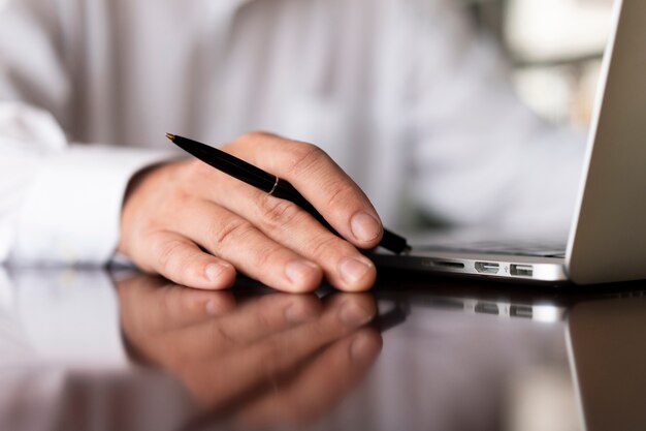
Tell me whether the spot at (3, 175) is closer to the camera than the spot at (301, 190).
no
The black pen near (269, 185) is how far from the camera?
57.9 centimetres
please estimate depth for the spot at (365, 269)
55.6 centimetres
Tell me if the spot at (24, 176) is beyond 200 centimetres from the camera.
no
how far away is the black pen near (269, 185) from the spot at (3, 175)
25.8 centimetres
